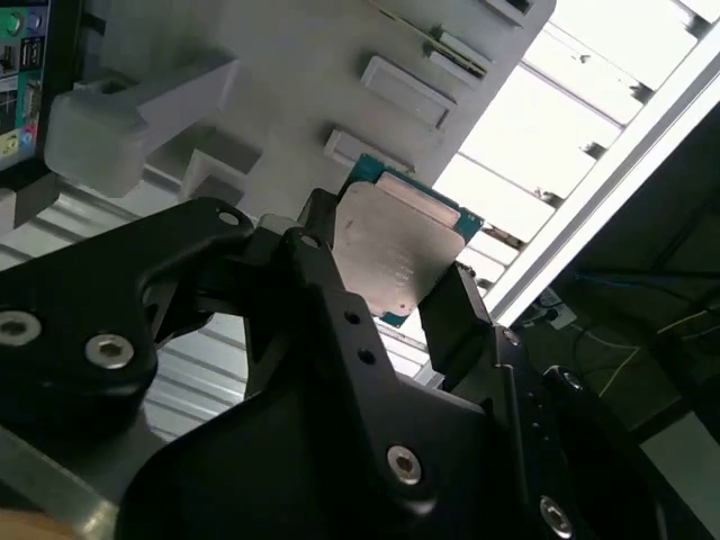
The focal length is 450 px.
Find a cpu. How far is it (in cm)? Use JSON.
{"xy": [399, 251], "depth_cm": 14.9}
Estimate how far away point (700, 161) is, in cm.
106.4
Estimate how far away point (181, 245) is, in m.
0.09
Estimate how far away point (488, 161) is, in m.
0.29
